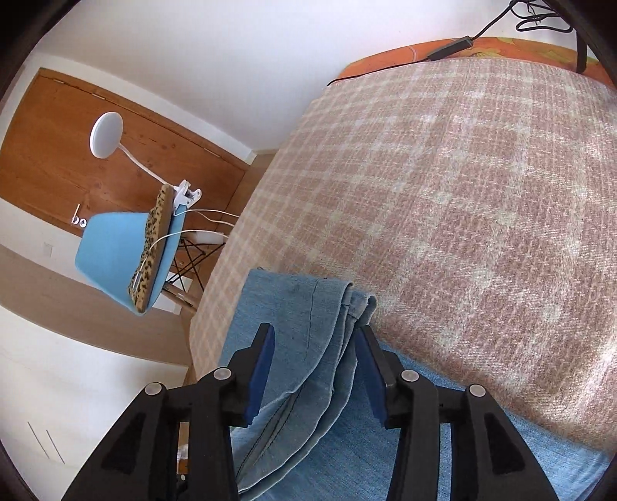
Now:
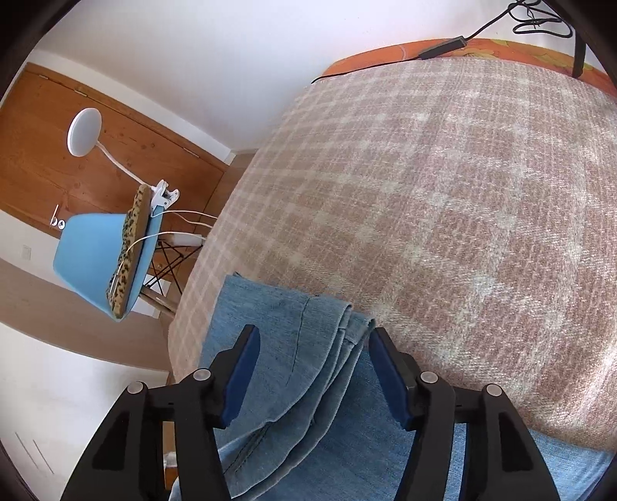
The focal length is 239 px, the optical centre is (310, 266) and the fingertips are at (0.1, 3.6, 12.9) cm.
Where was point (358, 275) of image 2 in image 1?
[369, 269]
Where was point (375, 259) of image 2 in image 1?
[384, 254]
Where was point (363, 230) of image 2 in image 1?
[374, 227]
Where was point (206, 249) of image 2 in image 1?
[228, 247]
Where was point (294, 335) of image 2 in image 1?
[306, 315]
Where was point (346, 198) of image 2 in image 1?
[359, 198]
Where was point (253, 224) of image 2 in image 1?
[273, 222]
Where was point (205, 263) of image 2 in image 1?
[227, 260]
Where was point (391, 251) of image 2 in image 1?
[399, 247]
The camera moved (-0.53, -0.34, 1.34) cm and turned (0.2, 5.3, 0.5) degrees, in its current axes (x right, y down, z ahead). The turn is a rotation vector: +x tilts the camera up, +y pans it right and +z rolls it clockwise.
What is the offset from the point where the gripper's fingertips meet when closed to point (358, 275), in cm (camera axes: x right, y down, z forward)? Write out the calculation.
Match in image 1: (369, 269)
Lens distortion: small
With the camera's turn undone = (369, 269) rotated by (-0.2, -5.3, -0.5) degrees = (346, 269)
Parallax in x = 346 − 358 = -12 px
Pixels from centre = 346 − 310 = 36 px
Depth = (focal length × move right − pixels from centre × move ahead) ÷ parallax = (239 × (-0.53) − 36 × 1.34) ÷ (-12) = (-126.67 − 48.24) ÷ (-12) = -174.91 ÷ (-12) = 14.6 cm
Right of the camera = (x − centre x) × depth ÷ focal length = (358 − 310) × 14.6 ÷ 239 = 2.9 cm
Down from the camera = (y − centre y) × depth ÷ focal length = (275 − 266) × 14.6 ÷ 239 = 0.5 cm
From the fingertips = (right, down, depth) − fingertips = (2.9, 0.5, 14.6) − (0.1, 3.6, 12.9) = (2.8, -3.1, 1.7) cm
Would closing now pinch that exact spot? no
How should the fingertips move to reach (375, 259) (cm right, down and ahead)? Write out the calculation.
Match in image 1: (384, 254)
Lens distortion: too large to triangulate
Depth ≈ 14.3 cm
Right of the camera = (x − centre x) × depth ÷ focal length = (375 − 310) × 14.3 ÷ 239 = 3.9 cm
Down from the camera = (y − centre y) × depth ÷ focal length = (259 − 266) × 14.3 ÷ 239 = -0.4 cm
From the fingertips = (right, down, depth) − fingertips = (3.9, -0.4, 14.3) − (0.1, 3.6, 12.9) = (3.8, -4.0, 1.4) cm
Would closing now pinch that exact spot? no
